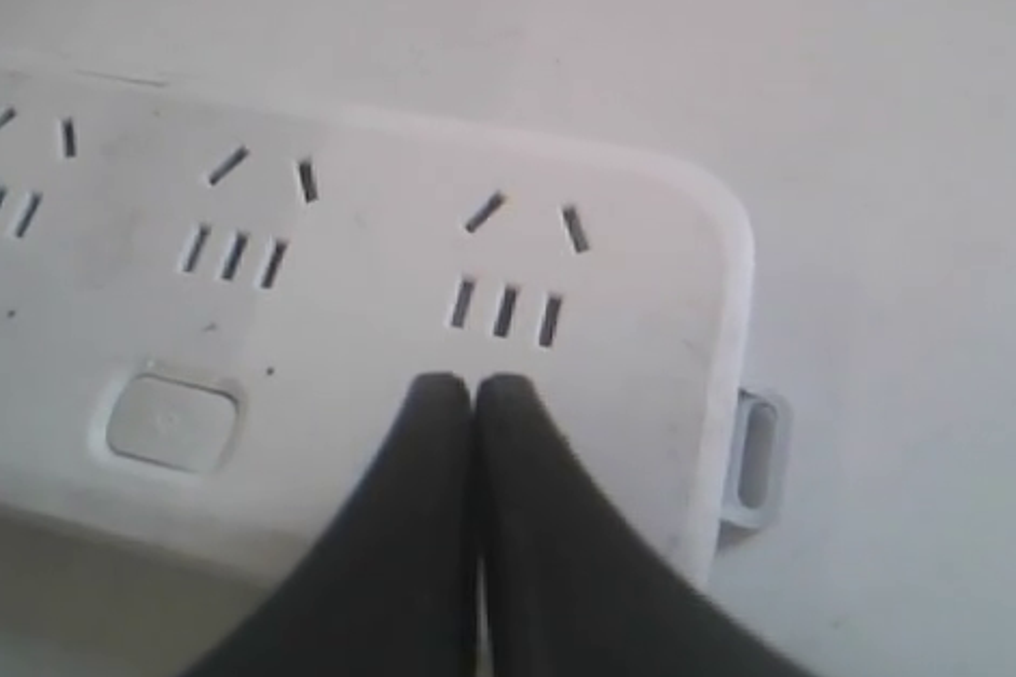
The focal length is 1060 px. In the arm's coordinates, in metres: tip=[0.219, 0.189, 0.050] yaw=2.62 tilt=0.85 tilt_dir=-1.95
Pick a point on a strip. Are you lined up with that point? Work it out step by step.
Strip: pixel (300, 300)
Going straight down, the gripper lands at: (487, 535)
Error right in the picture: about -0.021 m
Error up in the picture: about 0.025 m
Picture right, in the arm's axes = (cos(yaw), sin(yaw)) = (cos(2.62), sin(2.62)) = (-0.867, 0.498)
Picture up, in the arm's axes = (-sin(yaw), cos(yaw)) = (-0.498, -0.867)
Move = error right * picture right + error up * picture up = -0.021 * (-0.867, 0.498) + 0.025 * (-0.498, -0.867) = (0.006, -0.032) m
Goal = tip + move = (0.219, 0.189) + (0.006, -0.032) = (0.225, 0.157) m
Length of the move = sqrt(0.006^2 + (-0.032)^2) = 0.033 m
Lined up (within 0.02 m)? 0.033 >= 0.02, so no
